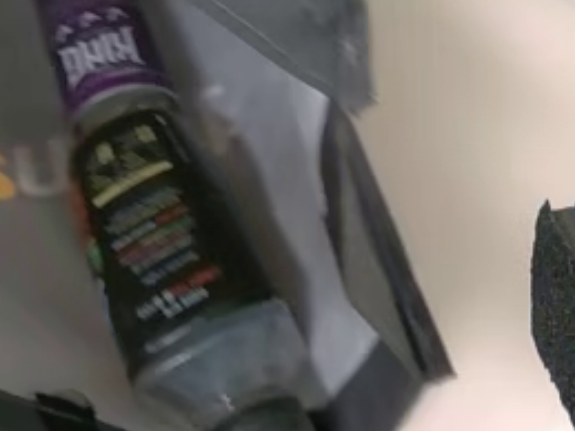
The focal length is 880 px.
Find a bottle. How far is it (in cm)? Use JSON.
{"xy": [212, 343], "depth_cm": 32.2}
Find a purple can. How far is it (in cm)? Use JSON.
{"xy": [98, 36], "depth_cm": 41.4}
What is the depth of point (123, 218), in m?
0.35
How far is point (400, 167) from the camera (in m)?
0.43
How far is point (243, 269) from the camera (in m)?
0.34
